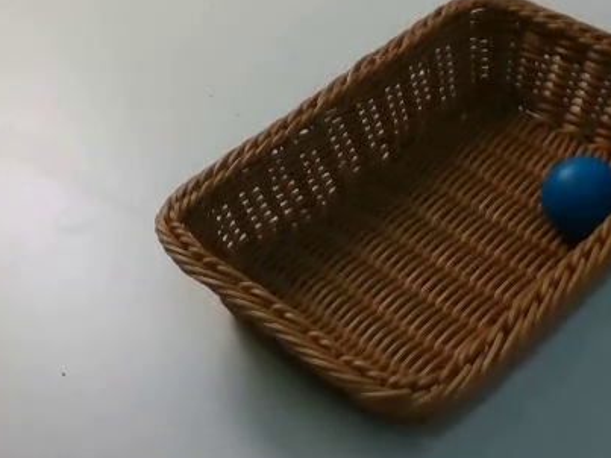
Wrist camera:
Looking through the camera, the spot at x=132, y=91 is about 69 cm away.
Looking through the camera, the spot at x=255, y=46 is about 72 cm away.
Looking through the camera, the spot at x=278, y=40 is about 73 cm away.
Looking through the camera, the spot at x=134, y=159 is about 63 cm away.
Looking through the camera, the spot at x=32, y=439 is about 47 cm away.
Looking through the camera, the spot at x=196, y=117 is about 66 cm away.
